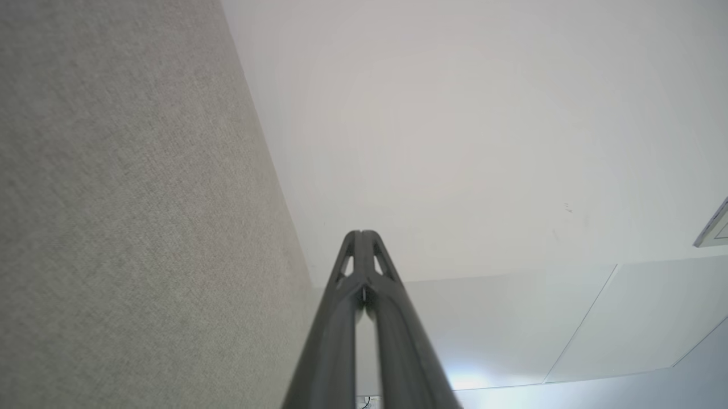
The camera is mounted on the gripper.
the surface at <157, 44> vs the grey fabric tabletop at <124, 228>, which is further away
surface at <157, 44>
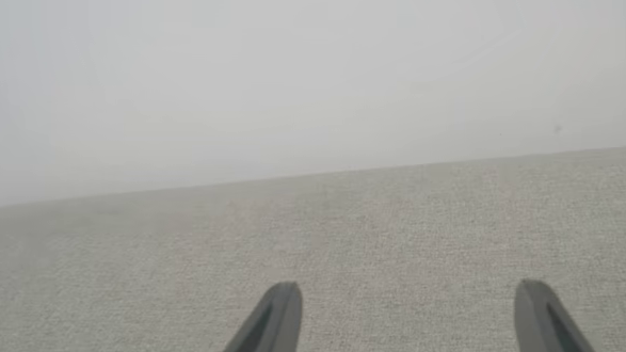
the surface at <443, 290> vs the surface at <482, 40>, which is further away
surface at <482, 40>
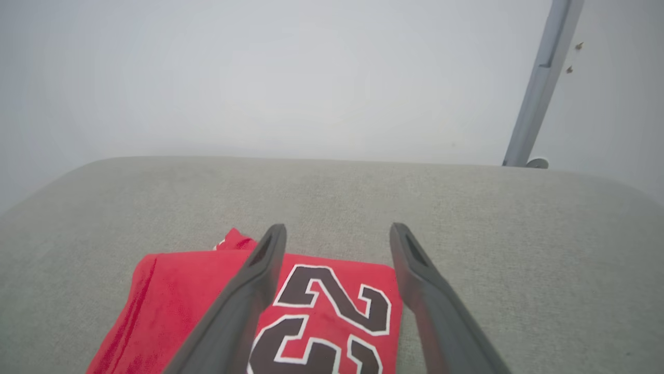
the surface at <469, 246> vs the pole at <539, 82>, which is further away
pole at <539, 82>
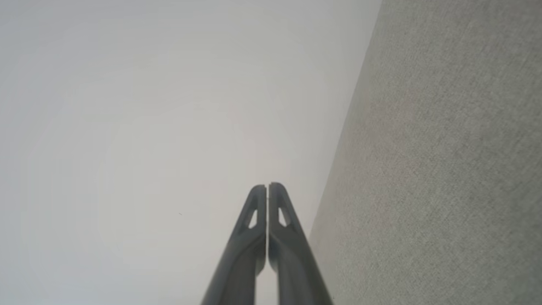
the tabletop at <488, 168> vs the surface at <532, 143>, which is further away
tabletop at <488, 168>
